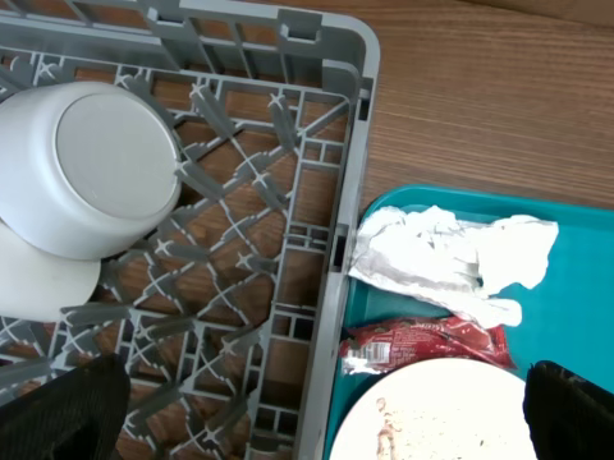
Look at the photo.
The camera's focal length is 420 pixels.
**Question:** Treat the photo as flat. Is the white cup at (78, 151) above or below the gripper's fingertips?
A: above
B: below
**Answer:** A

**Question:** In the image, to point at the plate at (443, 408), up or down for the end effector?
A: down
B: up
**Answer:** A

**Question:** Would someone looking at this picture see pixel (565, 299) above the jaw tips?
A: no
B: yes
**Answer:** B

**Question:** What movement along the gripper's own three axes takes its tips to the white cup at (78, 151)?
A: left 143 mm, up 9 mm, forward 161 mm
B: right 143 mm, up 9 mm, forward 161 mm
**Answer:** A

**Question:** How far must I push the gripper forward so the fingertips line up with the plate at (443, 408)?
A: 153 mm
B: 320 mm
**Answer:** A

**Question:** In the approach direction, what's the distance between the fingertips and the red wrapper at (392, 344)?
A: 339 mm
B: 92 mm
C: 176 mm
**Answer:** C

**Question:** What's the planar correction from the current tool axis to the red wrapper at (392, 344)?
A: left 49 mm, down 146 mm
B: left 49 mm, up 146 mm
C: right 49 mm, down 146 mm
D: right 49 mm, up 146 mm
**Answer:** C

